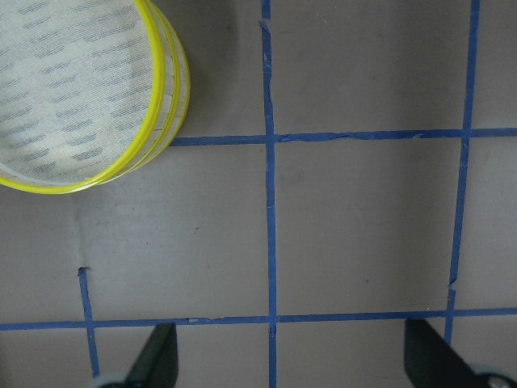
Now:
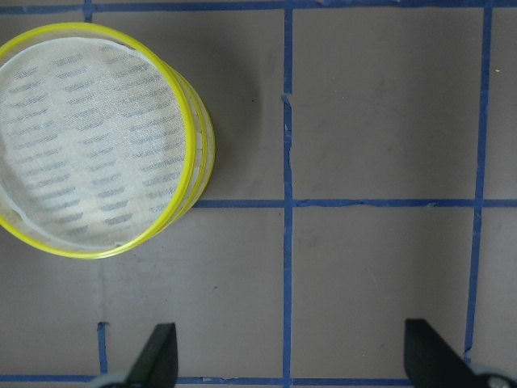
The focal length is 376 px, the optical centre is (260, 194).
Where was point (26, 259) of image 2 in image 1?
out of view
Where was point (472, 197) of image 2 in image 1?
[460, 127]
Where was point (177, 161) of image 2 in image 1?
[146, 88]
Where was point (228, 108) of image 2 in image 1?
[202, 36]
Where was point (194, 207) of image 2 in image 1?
[171, 145]
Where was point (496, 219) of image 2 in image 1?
[484, 149]
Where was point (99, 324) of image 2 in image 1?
[80, 269]
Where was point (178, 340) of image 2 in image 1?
[162, 283]
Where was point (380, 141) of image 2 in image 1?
[365, 68]
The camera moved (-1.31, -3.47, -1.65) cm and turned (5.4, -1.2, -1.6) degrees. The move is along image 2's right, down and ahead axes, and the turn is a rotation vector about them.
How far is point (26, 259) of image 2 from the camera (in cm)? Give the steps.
Match in image 1: out of view, so can't triangulate
Depth by eye ≈ 49.0 cm
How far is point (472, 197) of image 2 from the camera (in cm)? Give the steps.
Match in image 1: (460, 127)
Lens distortion: small
Corrected for the turn = (460, 127) rotated by (-5.4, 1.2, 1.6) degrees = (469, 168)
Parallax in y = 168 - 197 = -29 px
Pixels from centre = 168 - 194 = -26 px
Depth = (focal length * move down - pixels from centre * move ahead) / parallax = (376 * (-3.47) - (-26) * (-1.65)) / (-29) = (-1304.72 - 42.9) / (-29) = -1347.62 / (-29) = 46.5 cm
